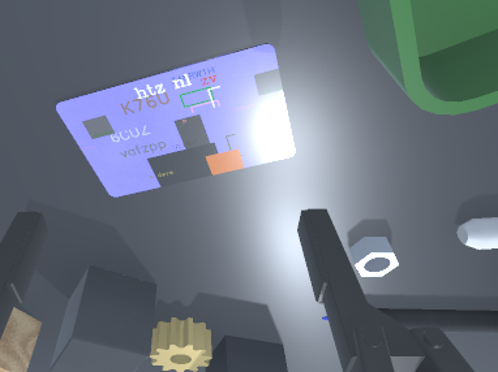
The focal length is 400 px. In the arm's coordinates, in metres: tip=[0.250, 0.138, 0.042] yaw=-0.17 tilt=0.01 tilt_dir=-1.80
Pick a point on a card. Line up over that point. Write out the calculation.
Card: at (184, 122)
Going straight down, the gripper lands at: (176, 153)
Offset right in the image ~ 0.004 m
Offset up in the image ~ 0.016 m
Image right, in the arm's axes = (cos(yaw), sin(yaw)) = (cos(-0.17), sin(-0.17)) = (0.986, -0.169)
Image up, in the arm's axes = (-sin(yaw), cos(yaw)) = (0.169, 0.986)
Move = offset right * image right + offset up * image up = 0.004 * (0.986, -0.169) + 0.016 * (0.169, 0.986) = (0.007, 0.015) m
Goal = tip + move = (0.250, 0.138) + (0.007, 0.015) = (0.257, 0.153) m
Distance to move = sqrt(0.007**2 + 0.015**2) = 0.017 m
Lined up before the move (within 0.02 m)? 0.017 < 0.02, so yes
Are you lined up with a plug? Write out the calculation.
Plug: at (492, 233)
Going straight down, the gripper lands at: (176, 153)
Offset right in the image ~ 0.144 m
Offset up in the image ~ -0.042 m
Image right, in the arm's axes = (cos(yaw), sin(yaw)) = (cos(-0.17), sin(-0.17)) = (0.986, -0.169)
Image up, in the arm's axes = (-sin(yaw), cos(yaw)) = (0.169, 0.986)
Move = offset right * image right + offset up * image up = 0.144 * (0.986, -0.169) + (-0.042) * (0.169, 0.986) = (0.135, -0.066) m
Goal = tip + move = (0.250, 0.138) + (0.135, -0.066) = (0.385, 0.072) m
Distance to move = sqrt(0.135**2 + (-0.066)**2) = 0.150 m
Lined up (within 0.02 m)? 0.150 >= 0.02, so no
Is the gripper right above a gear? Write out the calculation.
Gear: at (181, 342)
Going straight down, the gripper lands at: (176, 153)
Offset right in the image ~ -0.003 m
Offset up in the image ~ -0.138 m
Image right, in the arm's axes = (cos(yaw), sin(yaw)) = (cos(-0.17), sin(-0.17)) = (0.986, -0.169)
Image up, in the arm's axes = (-sin(yaw), cos(yaw)) = (0.169, 0.986)
Move = offset right * image right + offset up * image up = -0.003 * (0.986, -0.169) + (-0.138) * (0.169, 0.986) = (-0.026, -0.136) m
Goal = tip + move = (0.250, 0.138) + (-0.026, -0.136) = (0.224, 0.002) m
Distance to move = sqrt((-0.026)**2 + (-0.136)**2) = 0.138 m
Lined up (within 0.02 m)? 0.138 >= 0.02, so no
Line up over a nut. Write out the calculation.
Nut: at (372, 250)
Going straight down, the gripper lands at: (176, 153)
Offset right in the image ~ 0.094 m
Offset up in the image ~ -0.057 m
Image right, in the arm's axes = (cos(yaw), sin(yaw)) = (cos(-0.17), sin(-0.17)) = (0.986, -0.169)
Image up, in the arm's axes = (-sin(yaw), cos(yaw)) = (0.169, 0.986)
Move = offset right * image right + offset up * image up = 0.094 * (0.986, -0.169) + (-0.057) * (0.169, 0.986) = (0.083, -0.072) m
Goal = tip + move = (0.250, 0.138) + (0.083, -0.072) = (0.333, 0.066) m
Distance to move = sqrt(0.083**2 + (-0.072)**2) = 0.110 m
Lined up before the move (within 0.02 m)? 0.110 >= 0.02, so no
